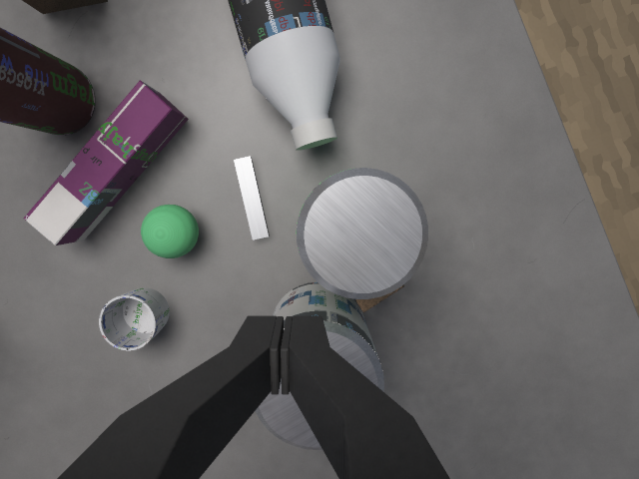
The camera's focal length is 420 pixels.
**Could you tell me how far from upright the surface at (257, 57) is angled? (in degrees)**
44

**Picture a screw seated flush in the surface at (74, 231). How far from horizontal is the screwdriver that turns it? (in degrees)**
1

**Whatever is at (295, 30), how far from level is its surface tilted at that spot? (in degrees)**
10

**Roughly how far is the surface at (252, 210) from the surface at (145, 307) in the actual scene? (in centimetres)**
12

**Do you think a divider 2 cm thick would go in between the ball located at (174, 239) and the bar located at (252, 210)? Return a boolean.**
True

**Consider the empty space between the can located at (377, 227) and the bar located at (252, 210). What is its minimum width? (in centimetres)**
3

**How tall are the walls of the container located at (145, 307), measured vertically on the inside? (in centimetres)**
3

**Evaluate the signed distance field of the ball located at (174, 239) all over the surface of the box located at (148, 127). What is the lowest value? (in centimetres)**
3

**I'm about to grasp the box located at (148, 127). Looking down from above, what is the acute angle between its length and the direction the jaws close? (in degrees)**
48

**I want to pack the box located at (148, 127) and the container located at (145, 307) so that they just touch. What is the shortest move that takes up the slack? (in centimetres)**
5

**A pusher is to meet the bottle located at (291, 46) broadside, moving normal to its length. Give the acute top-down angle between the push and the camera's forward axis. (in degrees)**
74

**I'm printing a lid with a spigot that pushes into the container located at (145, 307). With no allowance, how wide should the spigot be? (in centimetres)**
4

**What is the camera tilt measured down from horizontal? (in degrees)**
84

